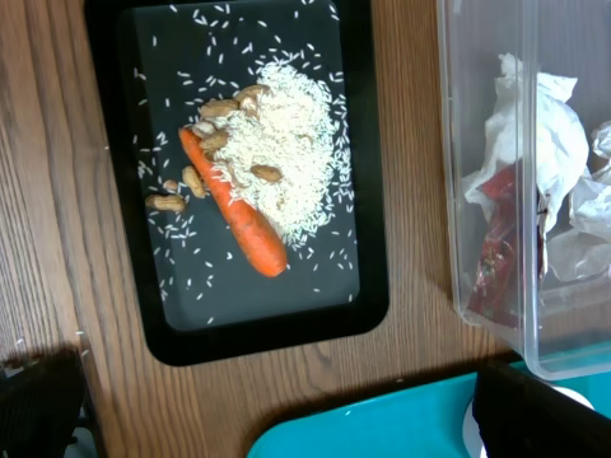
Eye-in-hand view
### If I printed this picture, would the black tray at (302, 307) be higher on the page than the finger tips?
Yes.

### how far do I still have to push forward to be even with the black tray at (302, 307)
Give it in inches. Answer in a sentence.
I'd say 8.5 in.

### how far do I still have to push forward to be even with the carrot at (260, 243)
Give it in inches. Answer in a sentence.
I'd say 8.0 in.

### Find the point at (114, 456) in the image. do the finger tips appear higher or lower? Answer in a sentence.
The finger tips are higher in the image.

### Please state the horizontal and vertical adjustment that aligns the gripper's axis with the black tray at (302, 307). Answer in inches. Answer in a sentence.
Go 0.7 in to the right and 5.5 in down.

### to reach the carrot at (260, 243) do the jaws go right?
No.

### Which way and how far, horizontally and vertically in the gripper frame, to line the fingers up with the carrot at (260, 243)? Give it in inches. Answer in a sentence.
The alignment correction needed for the carrot at (260, 243) in the gripper's own frame is 0.6 in to the left and 2.9 in down.

